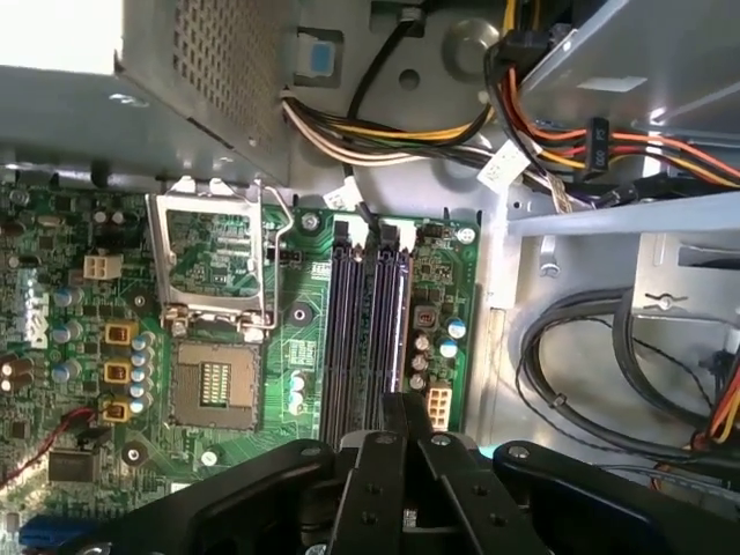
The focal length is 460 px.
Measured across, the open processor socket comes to 4 centimetres.
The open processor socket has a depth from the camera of 21 centimetres.
